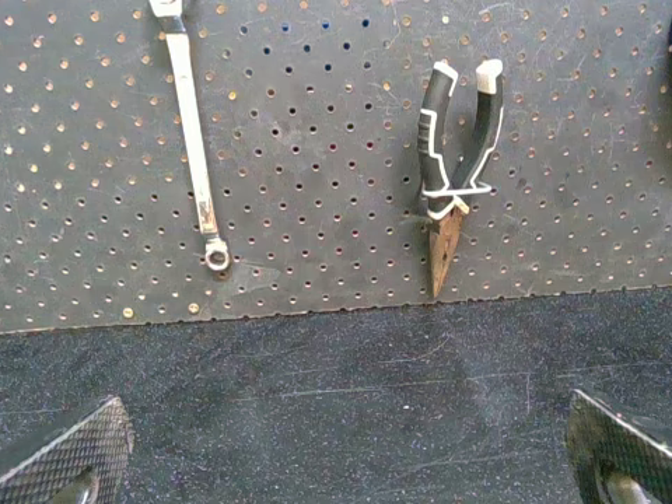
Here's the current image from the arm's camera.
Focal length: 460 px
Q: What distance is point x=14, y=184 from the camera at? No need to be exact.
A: About 32 cm.
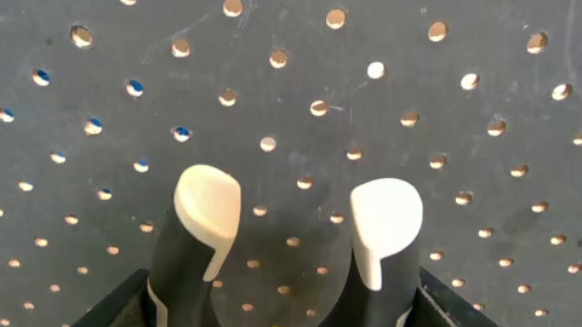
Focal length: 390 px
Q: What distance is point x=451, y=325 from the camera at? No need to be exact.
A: About 7 cm.
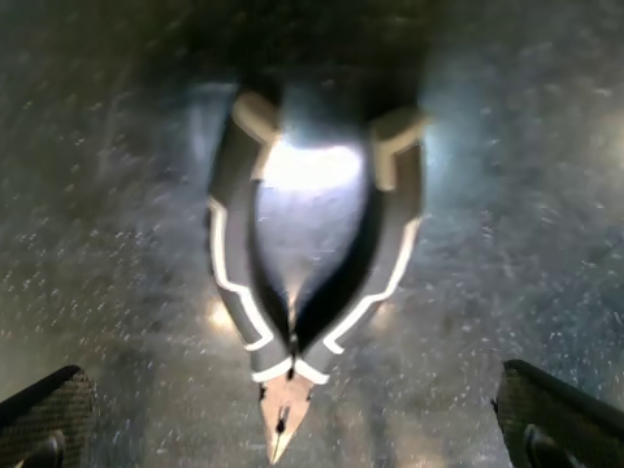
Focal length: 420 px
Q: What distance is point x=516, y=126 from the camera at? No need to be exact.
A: About 11 cm.
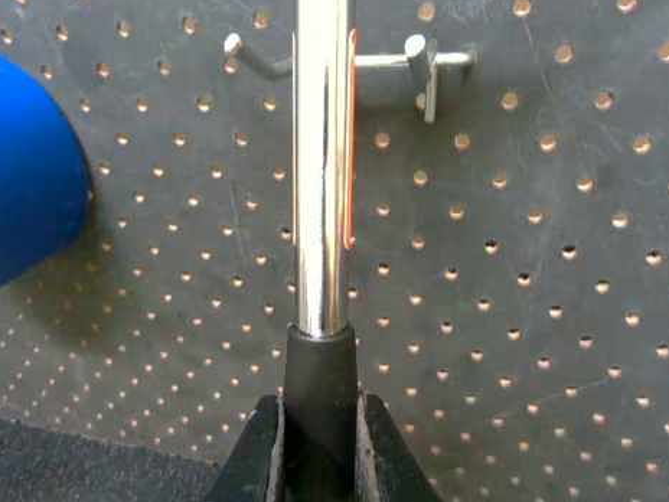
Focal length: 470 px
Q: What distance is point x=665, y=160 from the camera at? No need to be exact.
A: About 14 cm.
